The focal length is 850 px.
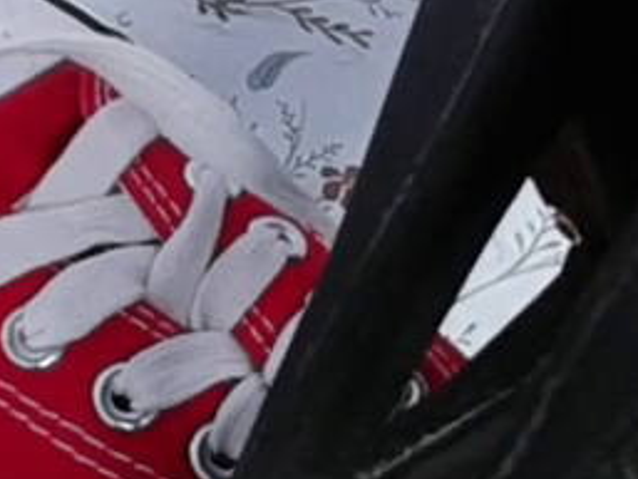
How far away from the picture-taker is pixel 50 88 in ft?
0.463

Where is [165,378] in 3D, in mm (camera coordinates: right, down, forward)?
(-22, 19, 116)

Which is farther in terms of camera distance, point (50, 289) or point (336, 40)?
point (336, 40)

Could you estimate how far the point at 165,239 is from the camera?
5.11 inches

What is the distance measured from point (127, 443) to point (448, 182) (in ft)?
0.195

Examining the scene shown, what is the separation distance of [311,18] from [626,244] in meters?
0.191

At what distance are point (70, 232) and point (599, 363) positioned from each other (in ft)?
0.286

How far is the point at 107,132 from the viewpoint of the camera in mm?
136

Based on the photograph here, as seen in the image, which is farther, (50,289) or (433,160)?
(50,289)

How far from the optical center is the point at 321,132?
0.218 m

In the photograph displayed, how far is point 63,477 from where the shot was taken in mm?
111

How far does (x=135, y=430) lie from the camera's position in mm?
113

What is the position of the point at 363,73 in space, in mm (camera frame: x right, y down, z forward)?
(12, -47, 235)

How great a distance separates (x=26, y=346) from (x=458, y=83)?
0.233 ft

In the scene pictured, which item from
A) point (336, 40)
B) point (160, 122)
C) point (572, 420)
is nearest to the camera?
point (572, 420)

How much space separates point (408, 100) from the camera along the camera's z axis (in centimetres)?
8.5

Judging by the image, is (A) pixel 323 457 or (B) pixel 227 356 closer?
(A) pixel 323 457

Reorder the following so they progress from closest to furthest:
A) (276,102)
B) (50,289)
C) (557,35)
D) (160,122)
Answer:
(557,35) < (50,289) < (160,122) < (276,102)

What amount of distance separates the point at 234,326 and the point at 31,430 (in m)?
0.033

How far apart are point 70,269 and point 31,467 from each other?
0.029 meters

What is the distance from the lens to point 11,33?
0.465 feet

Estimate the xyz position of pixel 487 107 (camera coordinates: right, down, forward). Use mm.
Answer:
(16, -13, 80)

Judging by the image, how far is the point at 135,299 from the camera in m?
0.122
